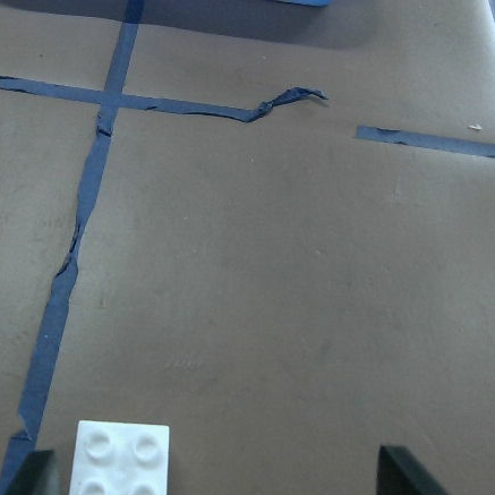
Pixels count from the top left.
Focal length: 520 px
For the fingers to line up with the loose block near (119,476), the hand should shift 0.03 metres left.
